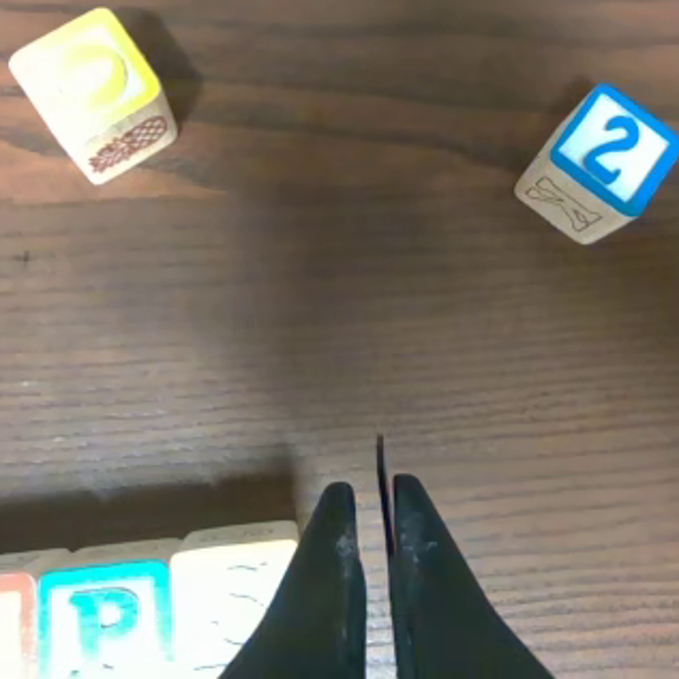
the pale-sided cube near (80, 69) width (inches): 1.2
